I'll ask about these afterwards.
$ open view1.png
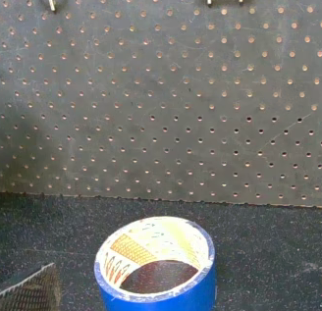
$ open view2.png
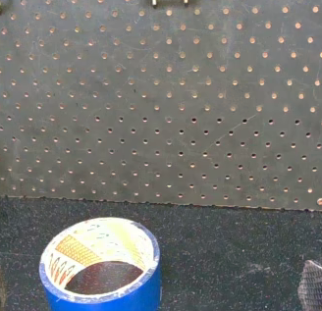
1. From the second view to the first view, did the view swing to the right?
No.
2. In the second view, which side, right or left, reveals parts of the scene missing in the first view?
Right.
